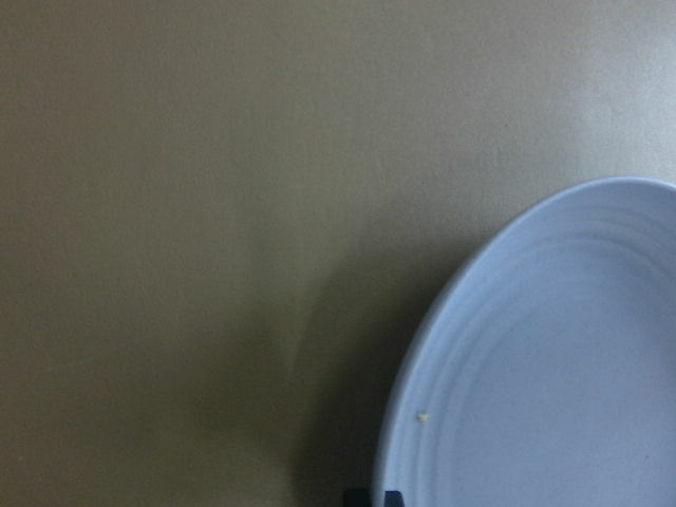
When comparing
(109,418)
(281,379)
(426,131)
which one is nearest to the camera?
(109,418)

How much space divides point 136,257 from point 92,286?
0.048 ft

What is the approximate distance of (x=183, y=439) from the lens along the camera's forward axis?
150 millimetres

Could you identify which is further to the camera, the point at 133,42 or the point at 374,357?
the point at 374,357

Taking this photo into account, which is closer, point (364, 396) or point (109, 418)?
point (109, 418)

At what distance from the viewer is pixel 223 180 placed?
0.519 ft

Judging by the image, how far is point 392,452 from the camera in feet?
0.533

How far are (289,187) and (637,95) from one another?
184 millimetres

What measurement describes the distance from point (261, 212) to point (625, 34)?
0.201 meters

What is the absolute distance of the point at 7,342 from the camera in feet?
0.438

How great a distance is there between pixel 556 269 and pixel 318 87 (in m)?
0.115

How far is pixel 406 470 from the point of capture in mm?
168

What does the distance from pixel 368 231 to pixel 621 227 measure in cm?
10.5

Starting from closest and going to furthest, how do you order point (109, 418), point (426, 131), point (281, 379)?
point (109, 418) < point (281, 379) < point (426, 131)

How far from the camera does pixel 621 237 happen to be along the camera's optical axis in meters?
0.200

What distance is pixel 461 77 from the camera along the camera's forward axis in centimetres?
19.6

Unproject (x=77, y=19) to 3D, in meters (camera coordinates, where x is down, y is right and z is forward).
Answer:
(-0.069, -0.076, 0.143)

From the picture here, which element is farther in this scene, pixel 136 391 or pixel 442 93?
pixel 442 93

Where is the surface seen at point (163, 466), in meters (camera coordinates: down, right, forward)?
(0.063, -0.053, 0.148)

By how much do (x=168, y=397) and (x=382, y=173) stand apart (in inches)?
4.13

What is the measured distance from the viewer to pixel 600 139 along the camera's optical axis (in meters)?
0.226

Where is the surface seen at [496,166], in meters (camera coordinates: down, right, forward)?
(-0.037, 0.065, 0.202)

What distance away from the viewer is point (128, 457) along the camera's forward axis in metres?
0.144
